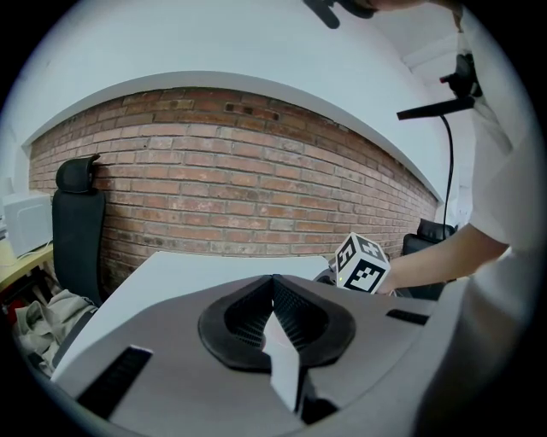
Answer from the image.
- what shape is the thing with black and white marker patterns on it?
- a cube
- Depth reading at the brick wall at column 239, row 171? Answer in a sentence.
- Relative to the camera, the brick wall at column 239, row 171 sits at a depth of 48.8 cm.
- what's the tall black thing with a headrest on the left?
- it's an office chair.
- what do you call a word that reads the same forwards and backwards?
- it's called a palindrome.
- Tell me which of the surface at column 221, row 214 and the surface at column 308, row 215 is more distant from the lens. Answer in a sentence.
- Between the surface at column 221, row 214 and the surface at column 308, row 215, the greater distance from the camera belongs to the surface at column 308, row 215.
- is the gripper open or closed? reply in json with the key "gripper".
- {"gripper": "closed"}
